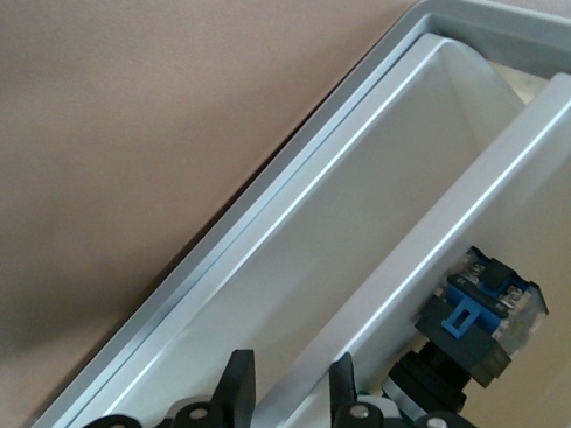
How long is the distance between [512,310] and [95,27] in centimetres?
16.6

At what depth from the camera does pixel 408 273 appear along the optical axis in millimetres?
145

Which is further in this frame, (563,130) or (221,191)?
(221,191)

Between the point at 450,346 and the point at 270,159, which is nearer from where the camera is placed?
the point at 450,346

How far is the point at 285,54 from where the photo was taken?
0.18 m

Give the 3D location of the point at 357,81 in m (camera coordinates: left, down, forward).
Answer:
(-0.032, -0.059, 0.198)

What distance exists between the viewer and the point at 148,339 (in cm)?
20.0

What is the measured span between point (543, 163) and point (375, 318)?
84mm

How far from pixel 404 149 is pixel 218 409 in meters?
0.15

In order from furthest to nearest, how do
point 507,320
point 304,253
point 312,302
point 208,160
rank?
point 312,302, point 304,253, point 208,160, point 507,320

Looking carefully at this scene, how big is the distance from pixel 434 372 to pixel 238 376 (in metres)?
0.07

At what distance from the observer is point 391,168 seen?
0.22 meters

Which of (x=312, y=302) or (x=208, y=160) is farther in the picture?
(x=312, y=302)

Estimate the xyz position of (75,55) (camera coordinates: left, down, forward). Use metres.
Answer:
(0.066, -0.050, 0.147)

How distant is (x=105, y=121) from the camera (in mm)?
163

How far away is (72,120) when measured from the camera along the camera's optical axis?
15.7 cm

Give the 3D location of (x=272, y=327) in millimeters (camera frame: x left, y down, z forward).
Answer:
(6, 58, 233)

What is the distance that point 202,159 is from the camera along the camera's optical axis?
0.19 m

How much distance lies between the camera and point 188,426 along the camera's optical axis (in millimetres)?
115

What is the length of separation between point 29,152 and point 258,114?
85 mm

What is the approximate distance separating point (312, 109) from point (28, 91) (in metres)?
0.11

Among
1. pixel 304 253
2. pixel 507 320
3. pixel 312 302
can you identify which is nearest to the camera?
pixel 507 320

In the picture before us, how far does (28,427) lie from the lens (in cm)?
22.1
